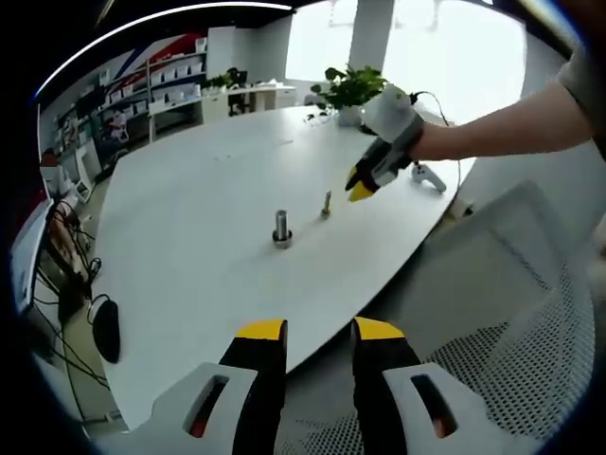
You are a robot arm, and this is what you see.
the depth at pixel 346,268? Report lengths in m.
Depth: 0.328m.

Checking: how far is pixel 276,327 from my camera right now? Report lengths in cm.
Approximately 9.2cm.

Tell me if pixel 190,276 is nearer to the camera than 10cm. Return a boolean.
False

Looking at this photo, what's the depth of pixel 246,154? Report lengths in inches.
Approximately 23.9in.

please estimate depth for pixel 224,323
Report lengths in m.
The camera is 0.239m from pixel 224,323.

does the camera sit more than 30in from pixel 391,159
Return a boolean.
False

